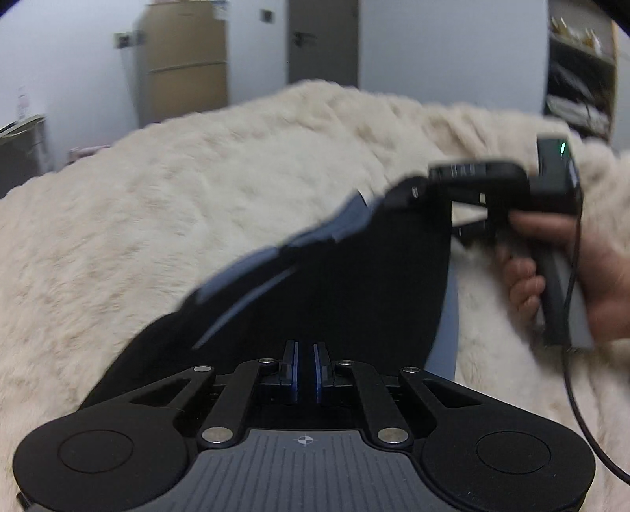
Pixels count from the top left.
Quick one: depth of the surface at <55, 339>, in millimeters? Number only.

173

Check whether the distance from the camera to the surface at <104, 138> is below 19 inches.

no

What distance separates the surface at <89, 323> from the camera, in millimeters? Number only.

189

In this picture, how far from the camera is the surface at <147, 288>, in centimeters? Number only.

22.0

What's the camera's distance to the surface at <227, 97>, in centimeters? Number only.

114.5

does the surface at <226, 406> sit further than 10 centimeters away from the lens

no

